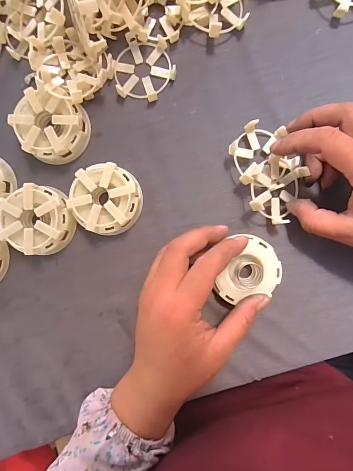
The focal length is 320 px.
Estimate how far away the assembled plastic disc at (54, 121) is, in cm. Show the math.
Edge pixels: (15, 107), (86, 147)
Actual size ≈ 7.7 cm
Size in pixels = √((86 − 15)² + (147 − 107)²) = 81 px
Distance = focal length × actual size ÷ size in pixels = 320 × 7.7 ÷ 81 = 30.4 cm
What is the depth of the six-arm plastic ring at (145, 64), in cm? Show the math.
Edge pixels: (148, 41), (148, 102)
Actual size ≈ 5.9 cm
Size in pixels = 102 − 41 = 61 px
Distance = focal length × actual size ÷ size in pixels = 320 × 5.9 ÷ 61 = 31.0 cm
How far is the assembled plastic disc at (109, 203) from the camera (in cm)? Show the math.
Edge pixels: (66, 201), (143, 201)
Actual size ≈ 7.2 cm
Size in pixels = 143 − 66 = 77 px
Distance = focal length × actual size ÷ size in pixels = 320 × 7.2 ÷ 77 = 29.9 cm
